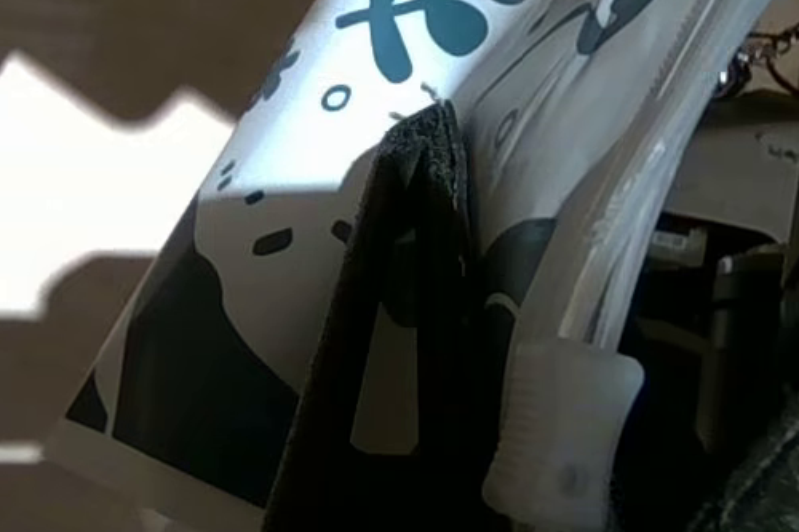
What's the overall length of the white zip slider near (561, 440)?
1.4 cm end to end.
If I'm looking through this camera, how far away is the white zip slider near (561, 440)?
It's roughly 7.4 cm from the lens.
